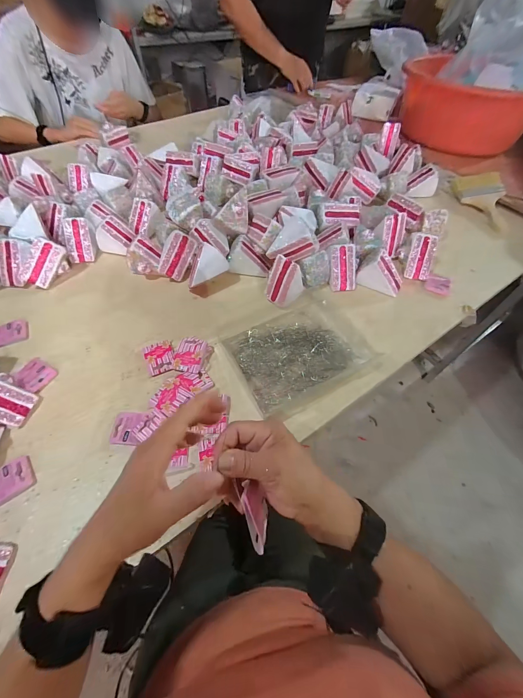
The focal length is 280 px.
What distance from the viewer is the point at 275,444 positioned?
0.26m

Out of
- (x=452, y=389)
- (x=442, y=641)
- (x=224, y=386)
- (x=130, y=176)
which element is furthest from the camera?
(x=452, y=389)

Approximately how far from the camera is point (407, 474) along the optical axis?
106.9 cm

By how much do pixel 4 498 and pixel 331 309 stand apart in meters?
0.55

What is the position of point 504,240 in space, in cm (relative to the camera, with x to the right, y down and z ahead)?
(61.3, -27.4, 70.4)

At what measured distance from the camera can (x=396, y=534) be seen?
0.97 meters

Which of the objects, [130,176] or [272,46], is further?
[272,46]

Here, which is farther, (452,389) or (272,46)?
(452,389)

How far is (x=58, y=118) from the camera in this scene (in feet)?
3.14

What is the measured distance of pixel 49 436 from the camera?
1.265ft

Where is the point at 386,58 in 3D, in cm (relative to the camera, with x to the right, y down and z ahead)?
(49.5, -114.7, 110.4)

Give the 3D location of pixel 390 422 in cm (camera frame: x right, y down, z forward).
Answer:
(55.2, 31.3, 119.4)

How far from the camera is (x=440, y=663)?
0.23 metres

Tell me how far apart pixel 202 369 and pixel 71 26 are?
108.4 cm

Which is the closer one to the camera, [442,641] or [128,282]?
[442,641]

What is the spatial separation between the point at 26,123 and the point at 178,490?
1.29 m

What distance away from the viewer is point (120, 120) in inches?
40.52

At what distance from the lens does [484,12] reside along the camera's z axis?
2.091ft

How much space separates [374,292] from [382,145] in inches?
23.07

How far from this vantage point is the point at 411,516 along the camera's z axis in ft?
3.29

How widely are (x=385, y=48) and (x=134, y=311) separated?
4.689ft

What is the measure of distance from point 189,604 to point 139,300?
51.0 centimetres

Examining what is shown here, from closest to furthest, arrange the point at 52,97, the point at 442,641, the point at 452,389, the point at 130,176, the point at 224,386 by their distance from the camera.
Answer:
the point at 442,641, the point at 224,386, the point at 130,176, the point at 52,97, the point at 452,389
